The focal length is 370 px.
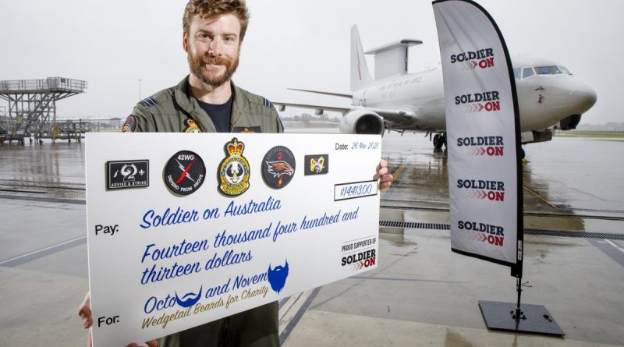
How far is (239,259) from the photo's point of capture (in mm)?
1631

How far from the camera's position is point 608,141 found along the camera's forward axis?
4191 cm

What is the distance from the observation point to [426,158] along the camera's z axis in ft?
54.1

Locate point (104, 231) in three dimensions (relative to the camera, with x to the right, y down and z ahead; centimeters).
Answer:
(-73, 21, 129)

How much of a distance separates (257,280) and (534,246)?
4.36 m

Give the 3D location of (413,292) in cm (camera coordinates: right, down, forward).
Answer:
(95, 111, 339)

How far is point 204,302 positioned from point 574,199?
348 inches

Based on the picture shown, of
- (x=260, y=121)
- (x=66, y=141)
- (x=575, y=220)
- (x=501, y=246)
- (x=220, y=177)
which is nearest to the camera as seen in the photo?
(x=220, y=177)

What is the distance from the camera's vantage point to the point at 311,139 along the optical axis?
1.81 metres

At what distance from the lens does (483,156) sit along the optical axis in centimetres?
334

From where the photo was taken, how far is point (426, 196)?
25.9ft

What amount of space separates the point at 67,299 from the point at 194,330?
2.18 m

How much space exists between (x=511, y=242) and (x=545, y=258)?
151 centimetres

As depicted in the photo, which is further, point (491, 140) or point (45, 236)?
point (45, 236)

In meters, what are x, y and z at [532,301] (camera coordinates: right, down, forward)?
(1.98, 1.15, 3.28)

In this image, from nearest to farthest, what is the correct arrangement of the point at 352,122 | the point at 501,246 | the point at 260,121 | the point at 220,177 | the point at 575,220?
the point at 220,177 < the point at 260,121 < the point at 501,246 < the point at 575,220 < the point at 352,122

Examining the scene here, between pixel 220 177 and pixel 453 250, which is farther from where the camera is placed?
pixel 453 250

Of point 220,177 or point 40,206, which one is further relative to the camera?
point 40,206

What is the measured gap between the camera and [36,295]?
10.7ft

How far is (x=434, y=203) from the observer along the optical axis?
284 inches

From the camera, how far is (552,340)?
2.69 meters

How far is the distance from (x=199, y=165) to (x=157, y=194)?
19cm

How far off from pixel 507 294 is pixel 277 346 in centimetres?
253
